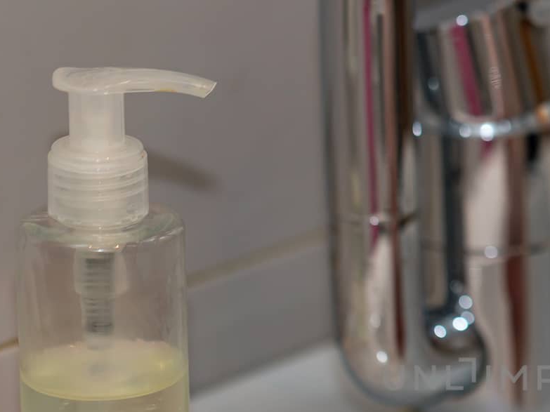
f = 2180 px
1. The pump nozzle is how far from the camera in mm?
652 millimetres
